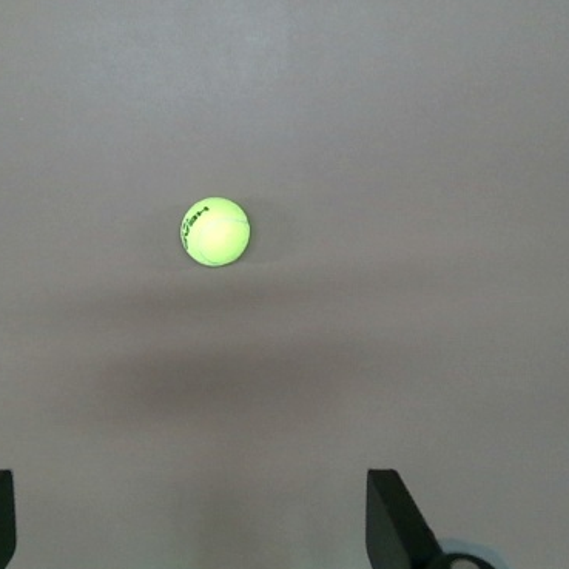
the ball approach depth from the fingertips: 39 centimeters
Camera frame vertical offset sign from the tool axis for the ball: up
